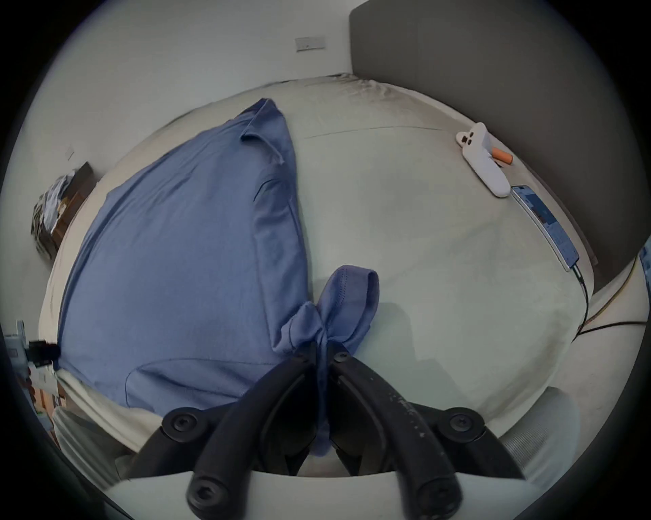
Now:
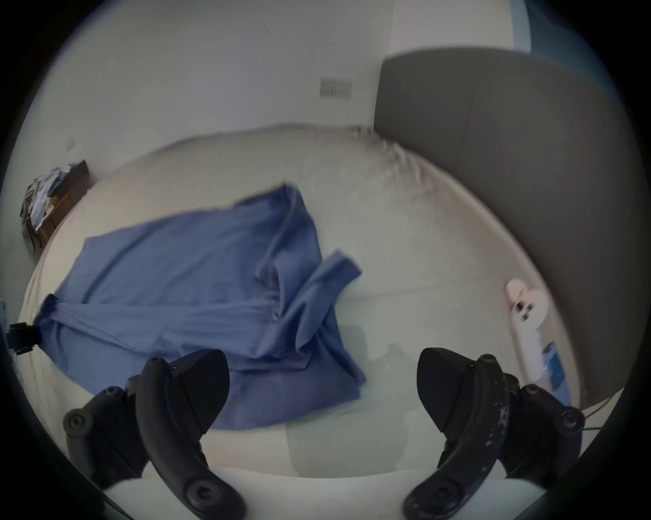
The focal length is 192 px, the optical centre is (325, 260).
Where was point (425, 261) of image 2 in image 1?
[371, 121]
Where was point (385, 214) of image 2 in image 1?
[343, 107]
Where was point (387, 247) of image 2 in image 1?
[340, 117]
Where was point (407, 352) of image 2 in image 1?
[347, 150]
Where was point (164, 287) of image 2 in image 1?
[179, 168]
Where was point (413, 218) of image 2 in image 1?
[368, 107]
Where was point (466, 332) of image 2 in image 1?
[408, 147]
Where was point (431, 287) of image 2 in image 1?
[374, 129]
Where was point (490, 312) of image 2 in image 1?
[437, 144]
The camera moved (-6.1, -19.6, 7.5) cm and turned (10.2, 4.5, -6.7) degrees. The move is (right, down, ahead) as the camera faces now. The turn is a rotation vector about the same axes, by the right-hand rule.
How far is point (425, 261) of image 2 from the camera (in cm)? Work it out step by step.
Same point in image 1: (371, 121)
Lens distortion: too large to triangulate
Estimated depth ≈ 26.3 cm
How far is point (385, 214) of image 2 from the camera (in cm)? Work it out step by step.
Same point in image 1: (343, 107)
Lens distortion: too large to triangulate
Estimated depth ≈ 33.5 cm
